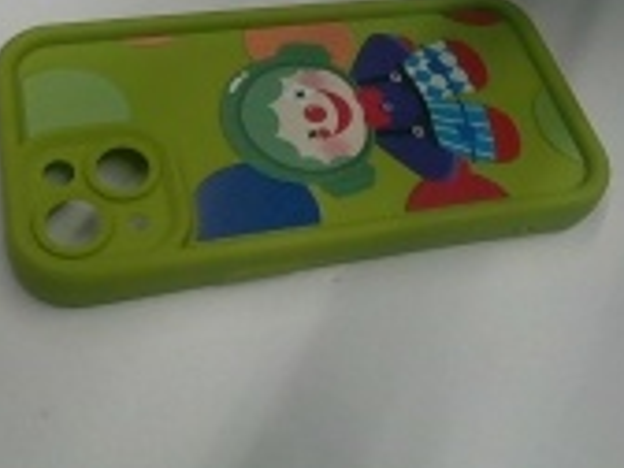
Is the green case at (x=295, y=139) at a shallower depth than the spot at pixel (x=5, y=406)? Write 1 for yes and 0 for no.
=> 0
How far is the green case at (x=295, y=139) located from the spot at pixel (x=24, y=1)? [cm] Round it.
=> 9 centimeters
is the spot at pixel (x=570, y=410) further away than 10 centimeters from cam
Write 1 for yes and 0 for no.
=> 1
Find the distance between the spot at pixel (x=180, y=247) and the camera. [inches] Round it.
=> 7 inches
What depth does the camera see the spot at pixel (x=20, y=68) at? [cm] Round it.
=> 19 centimeters
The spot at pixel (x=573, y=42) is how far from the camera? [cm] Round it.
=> 25 centimeters
